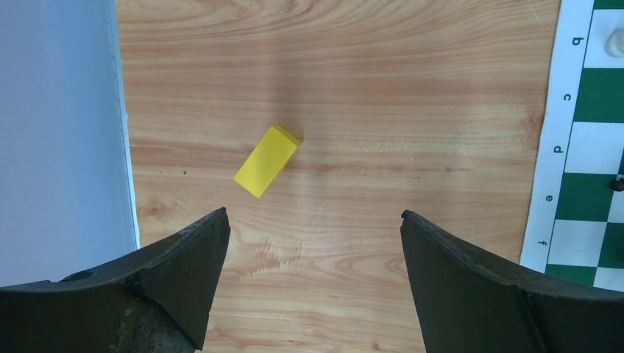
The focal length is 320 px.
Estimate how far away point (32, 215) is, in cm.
22.4
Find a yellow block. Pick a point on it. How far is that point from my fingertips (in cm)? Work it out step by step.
Where the fingertips would meet: at (314, 216), depth ≈ 14.9 cm
Yellow block: at (274, 151), depth ≈ 22.7 cm
Ahead = object depth - fingertip depth = 22.7 - 14.9 = 7.8 cm
Right of the fingertips ≈ -3.0 cm
Down from the fingertips ≈ -3.8 cm
Total distance = √(ahead² + right² + down²) = √(7.8² + (-3.0)² + (-3.8)²) = 9.2 cm
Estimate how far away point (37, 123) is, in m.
0.223
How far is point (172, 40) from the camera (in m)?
0.244
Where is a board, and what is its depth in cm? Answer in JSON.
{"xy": [572, 248], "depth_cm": 24.4}
